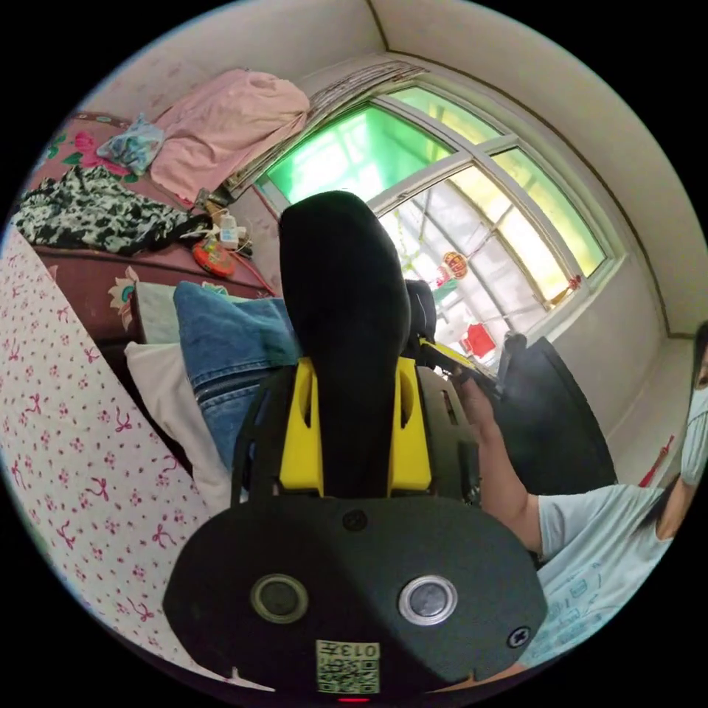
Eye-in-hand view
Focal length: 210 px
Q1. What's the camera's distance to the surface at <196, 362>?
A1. It's 21.0 cm away.

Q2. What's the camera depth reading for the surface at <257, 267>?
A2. 100.3 cm from the camera.

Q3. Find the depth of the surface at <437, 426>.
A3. 7.7 cm from the camera.

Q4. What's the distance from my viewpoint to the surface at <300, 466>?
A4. Estimated at 6.5 cm.

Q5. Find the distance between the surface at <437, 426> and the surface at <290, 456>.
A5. About 5.8 cm apart.

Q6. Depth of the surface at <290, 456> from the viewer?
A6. Roughly 6.8 cm.

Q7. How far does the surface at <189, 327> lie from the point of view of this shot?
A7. 21.6 cm from the camera.

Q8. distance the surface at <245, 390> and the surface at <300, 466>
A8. ~20.1 cm

